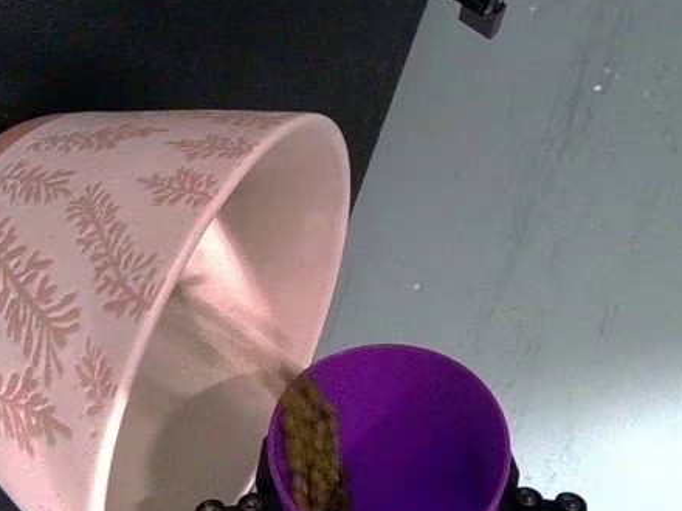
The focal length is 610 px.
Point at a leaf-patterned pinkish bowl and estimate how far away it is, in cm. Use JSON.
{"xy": [16, 264], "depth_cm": 12.8}
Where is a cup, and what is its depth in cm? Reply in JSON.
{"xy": [416, 448], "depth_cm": 16.6}
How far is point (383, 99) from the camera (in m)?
0.51
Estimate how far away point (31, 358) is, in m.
0.12
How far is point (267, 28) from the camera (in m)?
0.28
